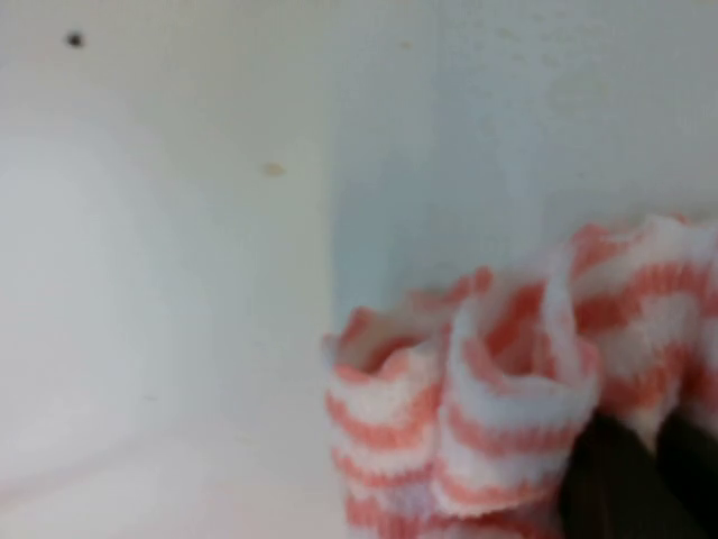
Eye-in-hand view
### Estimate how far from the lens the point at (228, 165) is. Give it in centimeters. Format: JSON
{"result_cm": 16.1}

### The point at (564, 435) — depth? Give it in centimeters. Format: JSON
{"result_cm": 10.3}

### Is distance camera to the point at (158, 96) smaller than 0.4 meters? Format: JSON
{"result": true}

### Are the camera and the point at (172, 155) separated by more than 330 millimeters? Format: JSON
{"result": false}

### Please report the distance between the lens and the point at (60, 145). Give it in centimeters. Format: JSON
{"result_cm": 16.9}

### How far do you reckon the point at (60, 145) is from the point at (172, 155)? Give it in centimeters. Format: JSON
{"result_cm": 2.9}

